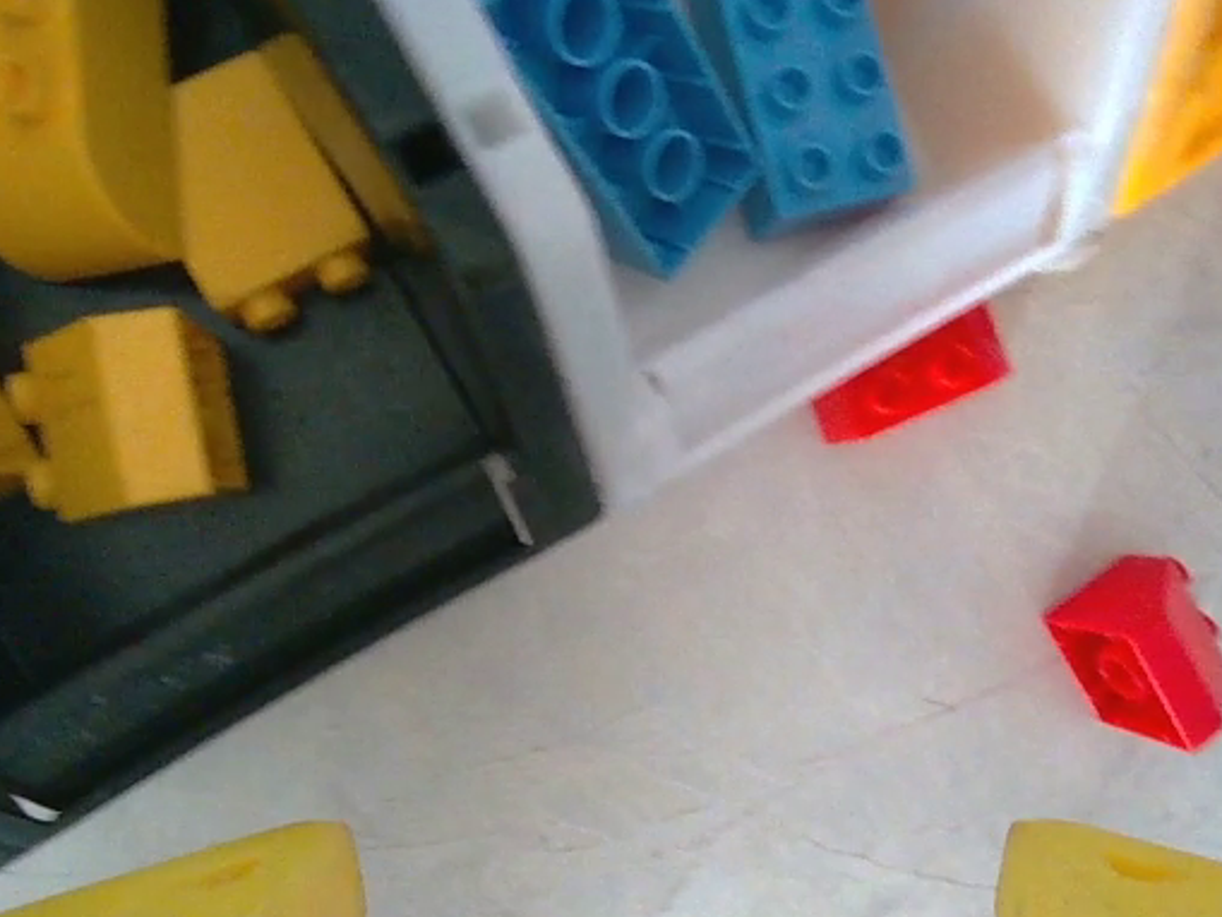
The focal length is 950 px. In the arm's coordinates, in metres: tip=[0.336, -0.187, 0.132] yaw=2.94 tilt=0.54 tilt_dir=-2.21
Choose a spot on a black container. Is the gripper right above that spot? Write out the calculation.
Black container: at (231, 630)
Where the gripper would land: (547, 696)
Error right in the picture: about -0.054 m
Error up in the picture: about 0.020 m
Picture right, in the arm's axes = (cos(yaw), sin(yaw)) = (cos(2.94), sin(2.94)) = (-0.980, 0.200)
Picture up, in the arm's axes = (-sin(yaw), cos(yaw)) = (-0.200, -0.980)
Move = error right * picture right + error up * picture up = -0.054 * (-0.980, 0.200) + 0.020 * (-0.200, -0.980) = (0.049, -0.030) m
Target = tip + move = (0.336, -0.187) + (0.049, -0.030) = (0.385, -0.217) m
Length of the move = sqrt(0.049^2 + (-0.030)^2) = 0.057 m
Lined up (within 0.02 m)? 0.057 >= 0.02, so no
